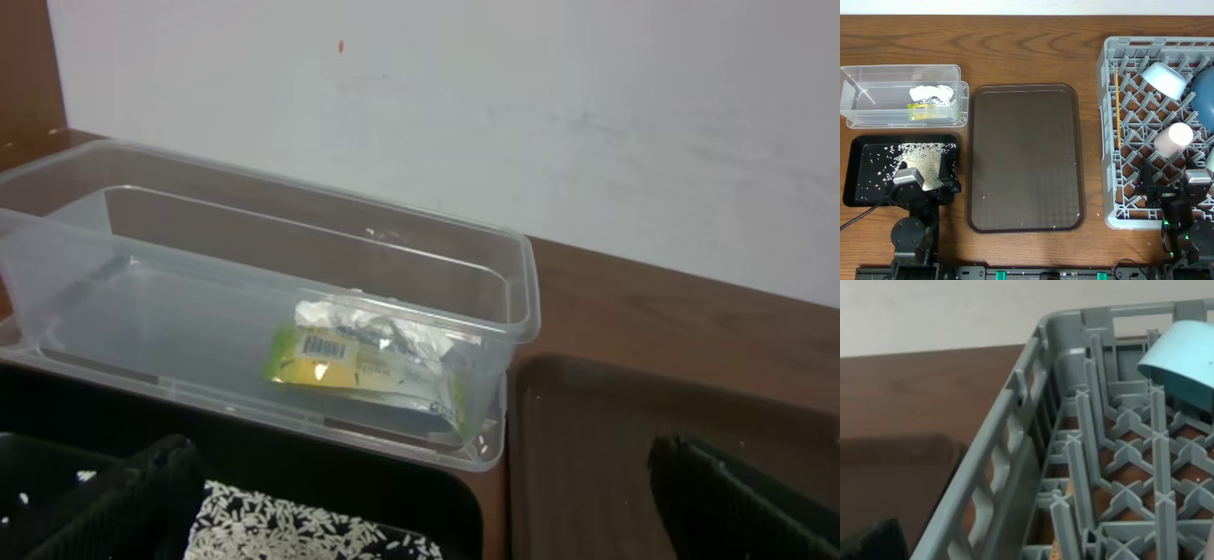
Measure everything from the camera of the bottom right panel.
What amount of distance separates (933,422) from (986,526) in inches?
10.46

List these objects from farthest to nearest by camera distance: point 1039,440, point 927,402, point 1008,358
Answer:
point 1008,358
point 927,402
point 1039,440

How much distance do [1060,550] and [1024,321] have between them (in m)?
0.450

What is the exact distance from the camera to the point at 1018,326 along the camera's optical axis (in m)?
0.636

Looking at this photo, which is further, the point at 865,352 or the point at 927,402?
the point at 865,352

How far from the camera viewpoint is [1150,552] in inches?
10.81

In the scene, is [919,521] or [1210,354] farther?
[919,521]

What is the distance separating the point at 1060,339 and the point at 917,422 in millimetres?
190

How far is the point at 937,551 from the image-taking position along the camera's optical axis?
208 millimetres

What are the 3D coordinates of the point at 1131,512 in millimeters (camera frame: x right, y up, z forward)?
(77, -68, 308)

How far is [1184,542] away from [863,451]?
1.104 feet

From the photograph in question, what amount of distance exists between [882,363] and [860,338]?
64mm

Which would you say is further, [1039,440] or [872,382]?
[872,382]

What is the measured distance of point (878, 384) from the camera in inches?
24.37

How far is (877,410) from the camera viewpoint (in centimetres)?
55.5

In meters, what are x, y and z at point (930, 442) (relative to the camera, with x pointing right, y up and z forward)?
(-0.095, -0.022, 0.459)

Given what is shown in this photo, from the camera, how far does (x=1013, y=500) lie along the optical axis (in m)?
0.296

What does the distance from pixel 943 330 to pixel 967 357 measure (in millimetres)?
62

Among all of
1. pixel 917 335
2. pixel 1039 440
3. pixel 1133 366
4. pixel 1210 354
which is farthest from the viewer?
pixel 917 335

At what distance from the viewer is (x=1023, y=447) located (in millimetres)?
329

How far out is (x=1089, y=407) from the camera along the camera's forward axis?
30.7 cm

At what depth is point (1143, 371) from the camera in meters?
0.329

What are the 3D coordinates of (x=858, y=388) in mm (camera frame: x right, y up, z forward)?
(-220, 44, 622)
